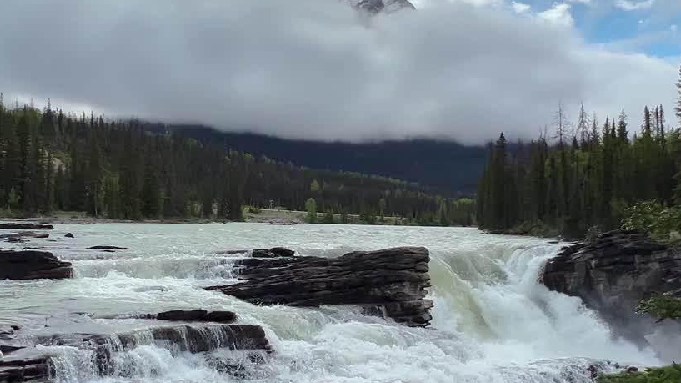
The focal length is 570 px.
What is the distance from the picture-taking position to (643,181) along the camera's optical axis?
6672 centimetres

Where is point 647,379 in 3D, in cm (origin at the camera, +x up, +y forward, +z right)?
(-165, 522, 269)

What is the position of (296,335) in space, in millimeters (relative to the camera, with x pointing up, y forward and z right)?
(-5314, 21113, -1667)

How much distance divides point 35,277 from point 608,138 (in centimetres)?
7003

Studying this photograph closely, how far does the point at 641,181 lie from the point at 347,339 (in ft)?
187

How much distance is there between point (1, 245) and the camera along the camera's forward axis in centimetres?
3863

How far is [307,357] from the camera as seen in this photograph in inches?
735

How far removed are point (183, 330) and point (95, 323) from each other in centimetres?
296

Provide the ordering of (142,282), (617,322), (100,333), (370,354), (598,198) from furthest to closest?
(598,198)
(617,322)
(142,282)
(370,354)
(100,333)

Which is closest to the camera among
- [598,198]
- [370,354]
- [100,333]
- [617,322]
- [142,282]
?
[100,333]

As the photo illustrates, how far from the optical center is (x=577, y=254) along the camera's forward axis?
37.5 m

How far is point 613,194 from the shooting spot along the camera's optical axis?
223 ft

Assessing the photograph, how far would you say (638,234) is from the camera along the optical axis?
36.8 metres

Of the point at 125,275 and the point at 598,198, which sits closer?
the point at 125,275

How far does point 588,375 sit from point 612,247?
61.3 ft

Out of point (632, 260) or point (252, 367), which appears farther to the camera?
point (632, 260)

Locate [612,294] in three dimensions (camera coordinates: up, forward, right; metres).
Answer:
(-6.30, 35.95, 16.44)

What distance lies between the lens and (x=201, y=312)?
62.5 feet

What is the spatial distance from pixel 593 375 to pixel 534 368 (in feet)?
6.22

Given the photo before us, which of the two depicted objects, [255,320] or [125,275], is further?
[125,275]

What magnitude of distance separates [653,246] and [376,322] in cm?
2072

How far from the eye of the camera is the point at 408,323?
2644 cm

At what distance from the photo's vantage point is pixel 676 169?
64572 mm
